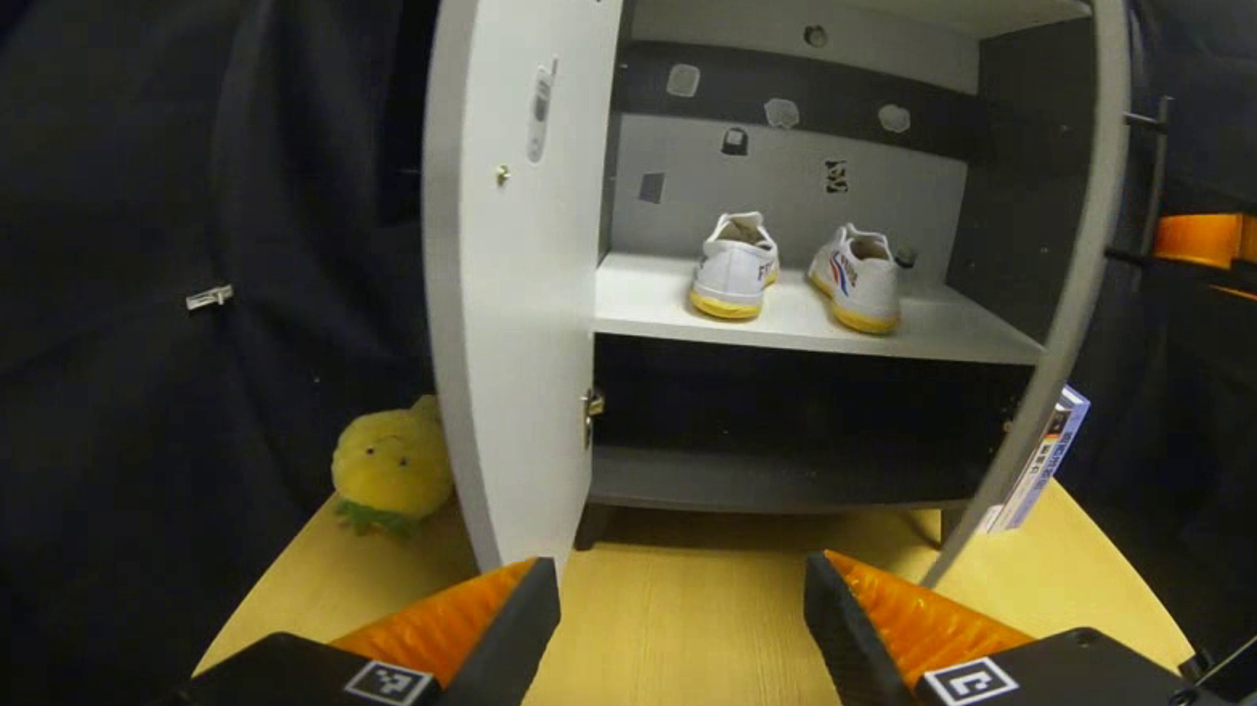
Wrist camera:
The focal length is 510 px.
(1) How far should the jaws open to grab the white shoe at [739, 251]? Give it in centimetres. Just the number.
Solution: 7.1
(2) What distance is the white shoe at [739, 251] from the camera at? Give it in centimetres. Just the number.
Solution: 43.6
